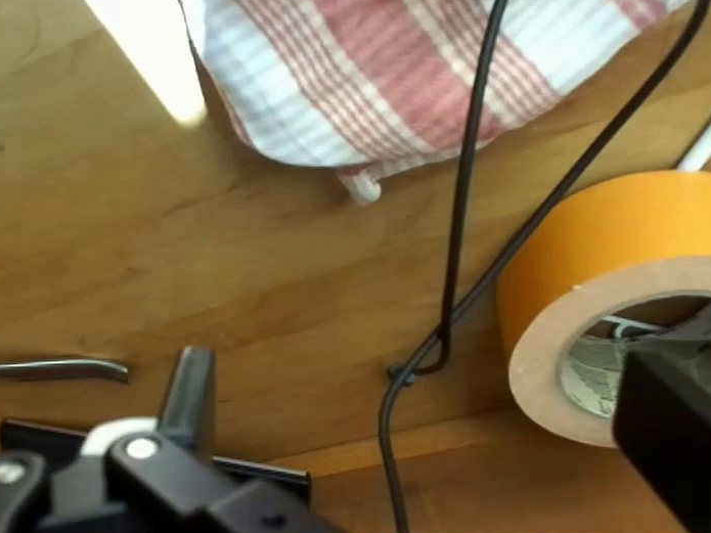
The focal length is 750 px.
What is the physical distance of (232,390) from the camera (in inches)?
16.44

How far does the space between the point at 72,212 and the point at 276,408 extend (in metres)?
0.168

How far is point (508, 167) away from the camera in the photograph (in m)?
0.313

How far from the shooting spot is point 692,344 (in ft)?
1.159

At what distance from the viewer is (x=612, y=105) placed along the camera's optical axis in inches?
11.61

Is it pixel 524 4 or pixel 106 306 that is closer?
pixel 524 4

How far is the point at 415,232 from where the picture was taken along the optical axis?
337 mm

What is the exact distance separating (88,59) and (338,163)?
10.4 centimetres

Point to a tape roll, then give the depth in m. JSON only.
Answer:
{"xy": [657, 221], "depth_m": 0.288}

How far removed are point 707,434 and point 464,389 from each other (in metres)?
0.283

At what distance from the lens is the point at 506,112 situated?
0.840 feet

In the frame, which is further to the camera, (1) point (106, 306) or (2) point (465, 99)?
(1) point (106, 306)

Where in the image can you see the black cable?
(456, 311)

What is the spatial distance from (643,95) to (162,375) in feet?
0.898

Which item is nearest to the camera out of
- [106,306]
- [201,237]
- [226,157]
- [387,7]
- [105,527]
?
[105,527]

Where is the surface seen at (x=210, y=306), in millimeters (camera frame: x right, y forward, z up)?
(-73, 370, -20)

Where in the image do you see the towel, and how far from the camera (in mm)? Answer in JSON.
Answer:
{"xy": [358, 37], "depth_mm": 239}

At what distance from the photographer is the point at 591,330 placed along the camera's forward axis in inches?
14.62

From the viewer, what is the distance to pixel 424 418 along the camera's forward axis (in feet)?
1.419

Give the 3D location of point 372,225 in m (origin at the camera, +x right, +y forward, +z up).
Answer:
(0.007, 0.334, 0.018)
